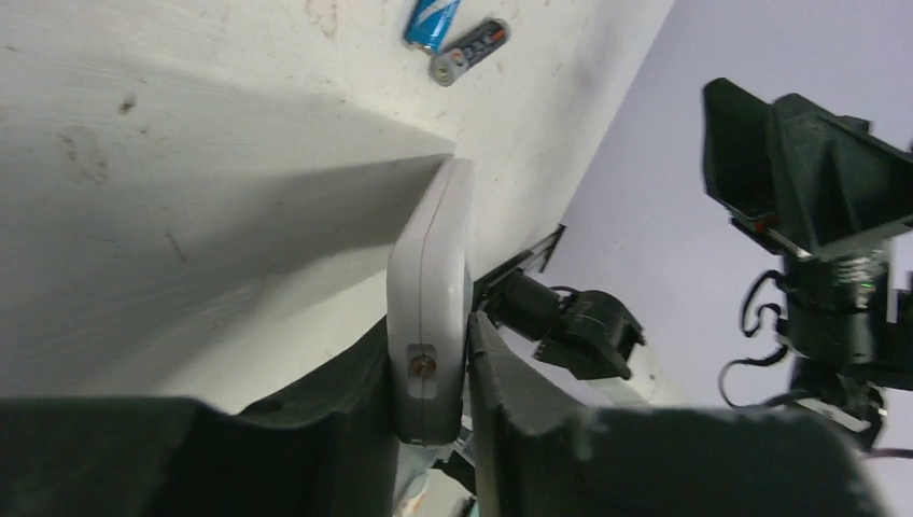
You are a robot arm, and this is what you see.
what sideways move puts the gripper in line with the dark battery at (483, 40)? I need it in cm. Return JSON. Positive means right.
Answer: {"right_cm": 1.5}
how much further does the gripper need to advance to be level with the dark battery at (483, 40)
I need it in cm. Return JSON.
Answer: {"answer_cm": 8.8}
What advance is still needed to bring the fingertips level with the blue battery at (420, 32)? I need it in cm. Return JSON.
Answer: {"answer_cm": 5.6}
